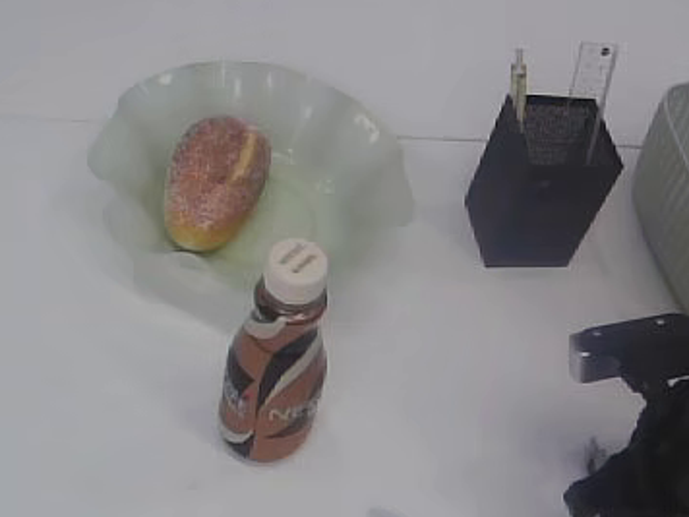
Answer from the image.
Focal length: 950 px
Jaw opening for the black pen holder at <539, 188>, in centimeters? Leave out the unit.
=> 9.5
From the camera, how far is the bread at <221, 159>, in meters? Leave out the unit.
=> 0.643
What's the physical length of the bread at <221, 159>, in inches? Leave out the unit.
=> 3.9
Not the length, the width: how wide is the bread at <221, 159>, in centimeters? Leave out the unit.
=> 6.1
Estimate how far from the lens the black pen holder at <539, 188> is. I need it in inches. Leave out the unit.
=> 26.0
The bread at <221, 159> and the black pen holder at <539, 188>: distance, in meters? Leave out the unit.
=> 0.218
